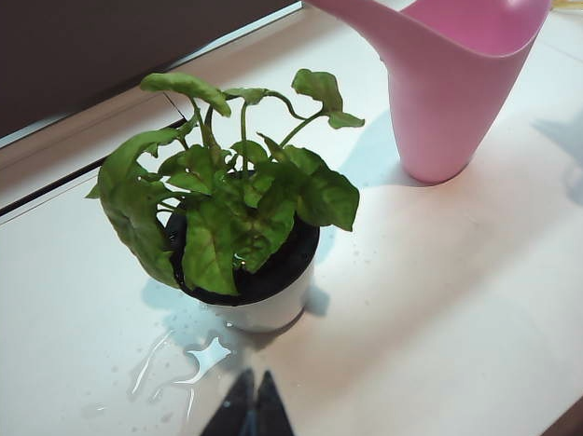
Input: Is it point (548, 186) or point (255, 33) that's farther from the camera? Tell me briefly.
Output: Point (255, 33) is deeper.
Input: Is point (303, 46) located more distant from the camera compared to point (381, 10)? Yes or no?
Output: yes
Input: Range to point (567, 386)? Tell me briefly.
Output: About 37.4 cm.
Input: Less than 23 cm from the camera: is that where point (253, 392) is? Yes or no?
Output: no
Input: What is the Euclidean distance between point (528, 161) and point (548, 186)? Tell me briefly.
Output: Around 4.3 cm, point to point.
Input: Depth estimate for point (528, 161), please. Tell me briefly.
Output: The depth is 52.3 cm.
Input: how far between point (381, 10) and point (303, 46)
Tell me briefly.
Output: They're about 44.9 cm apart.
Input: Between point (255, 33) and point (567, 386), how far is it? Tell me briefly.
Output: Looks like 69.0 cm.
